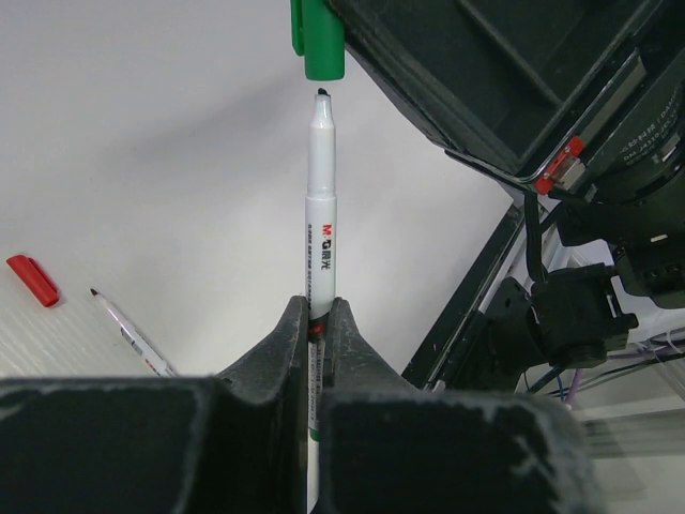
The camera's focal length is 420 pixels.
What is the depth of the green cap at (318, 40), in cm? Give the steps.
Physical size ≈ 1.4 cm
Edge pixels: (292, 40), (344, 40)
Apparent size = 344 − 292 = 52 px
Distance = focal length × physical size / apparent size = 420 × 1.4 / 52 = 11.3 cm
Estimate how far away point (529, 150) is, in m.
0.128
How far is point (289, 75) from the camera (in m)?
0.524
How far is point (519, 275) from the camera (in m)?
0.567
